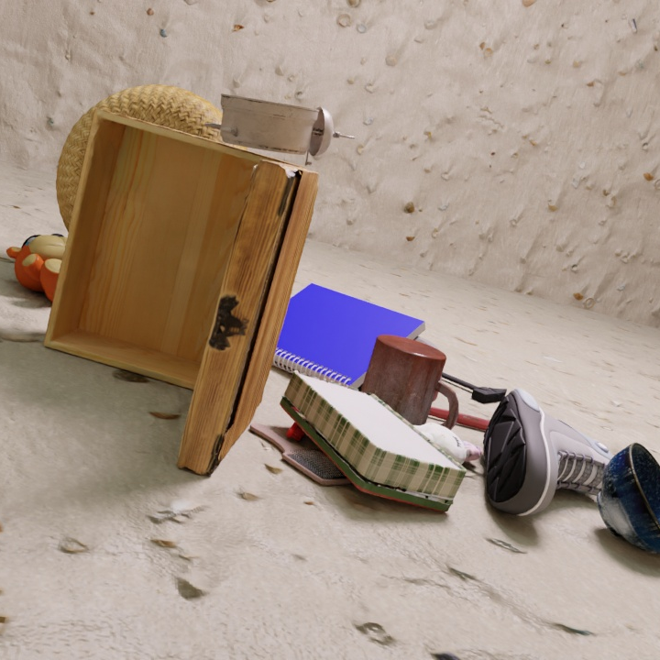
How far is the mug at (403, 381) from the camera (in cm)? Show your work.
Edges: (364, 376), (458, 408)
Actual span parallel to the image plane ≈ 11.9 cm
Span in the image = √((458 − 364)² + (408 − 376)²) = 99 px
Focal length ≈ 840 px
Distance from the camera = focal length × actual span ÷ span in the image = 840 × 11.9 ÷ 99 = 101.0 cm
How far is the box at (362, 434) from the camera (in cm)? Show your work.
Edges: (290, 379), (449, 507)
Actual span parallel to the image plane ≈ 20.5 cm
Span in the image = √((449 − 290)² + (507 − 379)²) = 204 px
Distance from the camera = focal length × actual span ÷ span in the image = 840 × 20.5 ÷ 204 = 84.4 cm
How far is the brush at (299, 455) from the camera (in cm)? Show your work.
Edges: (259, 423), (339, 485)
Actual span parallel to the image plane ≈ 10.0 cm
Span in the image = √((339 − 259)² + (485 − 423)²) = 101 px
Distance from the camera = focal length × actual span ÷ span in the image = 840 × 10.0 ÷ 101 = 83.2 cm
